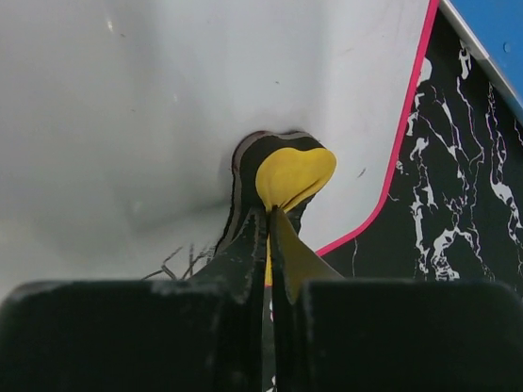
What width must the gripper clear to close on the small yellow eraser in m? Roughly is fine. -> Approximately 0.03m.
